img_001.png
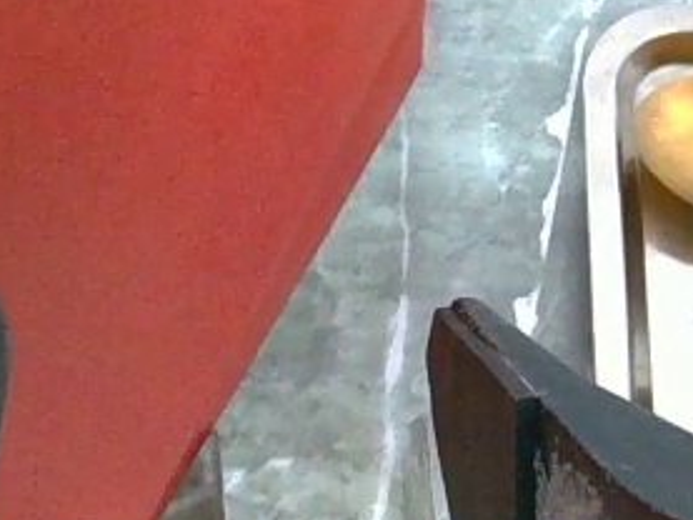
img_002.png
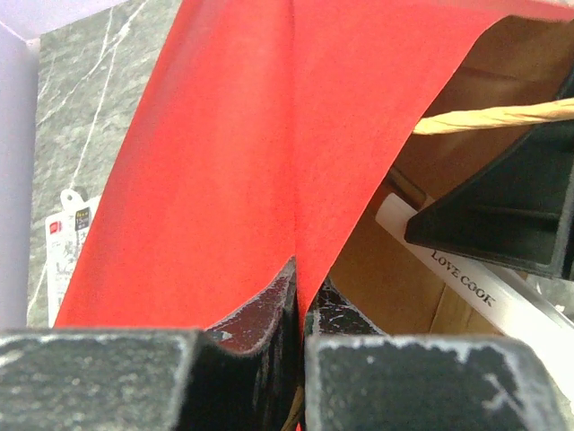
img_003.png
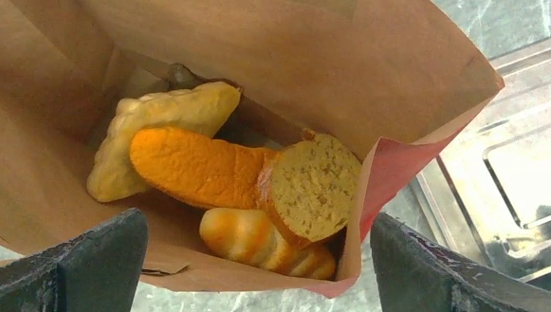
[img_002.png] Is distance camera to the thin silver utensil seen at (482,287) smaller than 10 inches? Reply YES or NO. YES
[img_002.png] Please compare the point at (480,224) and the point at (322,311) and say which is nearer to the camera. point at (322,311)
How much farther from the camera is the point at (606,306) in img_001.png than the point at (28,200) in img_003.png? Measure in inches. 4.9
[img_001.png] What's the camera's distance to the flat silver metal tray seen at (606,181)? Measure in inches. 14.6
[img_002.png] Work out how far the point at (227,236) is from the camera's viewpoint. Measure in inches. 7.1
